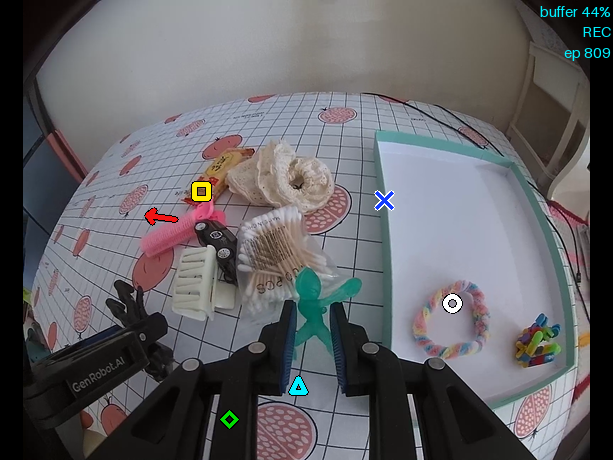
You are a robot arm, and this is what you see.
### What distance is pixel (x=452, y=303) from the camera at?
145 mm

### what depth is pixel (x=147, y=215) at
226 mm

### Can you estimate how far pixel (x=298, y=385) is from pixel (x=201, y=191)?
215 mm

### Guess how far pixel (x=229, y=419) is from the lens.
42 mm

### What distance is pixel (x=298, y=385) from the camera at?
135 mm

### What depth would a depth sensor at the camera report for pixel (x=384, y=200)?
185 mm

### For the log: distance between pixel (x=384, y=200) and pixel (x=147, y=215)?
283 mm

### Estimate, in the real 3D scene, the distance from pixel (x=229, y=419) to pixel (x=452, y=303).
174 mm

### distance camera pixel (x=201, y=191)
217 mm

